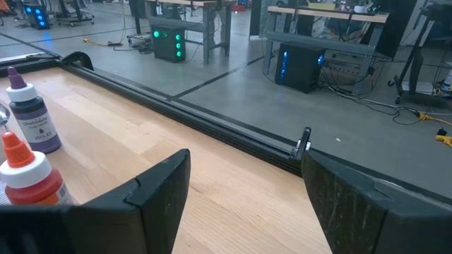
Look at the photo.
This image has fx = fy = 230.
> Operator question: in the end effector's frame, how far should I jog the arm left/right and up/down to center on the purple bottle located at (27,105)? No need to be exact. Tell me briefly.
Shift 26 centimeters to the left and 2 centimeters down.
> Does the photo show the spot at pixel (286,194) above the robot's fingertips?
No.
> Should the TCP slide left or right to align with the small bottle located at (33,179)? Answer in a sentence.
Horizontally, the small bottle located at (33,179) is offset from the gripper to the left.
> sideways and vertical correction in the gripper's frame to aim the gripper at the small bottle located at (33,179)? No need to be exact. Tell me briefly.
Shift 15 centimeters to the left and 4 centimeters down.
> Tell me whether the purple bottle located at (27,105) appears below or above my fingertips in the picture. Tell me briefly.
The purple bottle located at (27,105) appears above the fingertips in the picture.
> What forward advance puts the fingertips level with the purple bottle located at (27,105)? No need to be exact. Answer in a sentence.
The fingertips would draw even with the purple bottle located at (27,105) after a forward move of 18 centimeters.
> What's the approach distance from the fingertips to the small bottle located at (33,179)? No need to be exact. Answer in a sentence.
The forward distance from the fingertips along the gripper's axis to the small bottle located at (33,179) is 5 centimeters.
